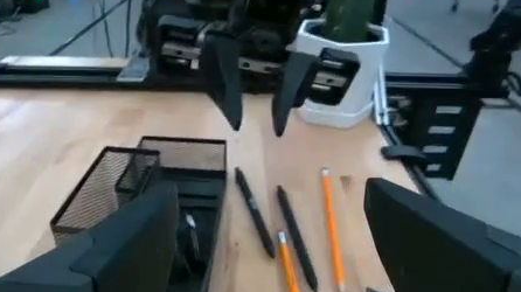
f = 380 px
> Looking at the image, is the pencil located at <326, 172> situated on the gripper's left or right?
right
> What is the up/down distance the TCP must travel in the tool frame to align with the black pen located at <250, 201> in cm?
down: 16.7 centimeters
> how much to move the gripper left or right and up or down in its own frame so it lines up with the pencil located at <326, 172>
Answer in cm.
right: 10.4 centimeters; down: 16.2 centimeters
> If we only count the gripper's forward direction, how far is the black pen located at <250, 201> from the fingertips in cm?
26.9 centimeters
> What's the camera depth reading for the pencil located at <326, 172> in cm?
47.5 centimeters
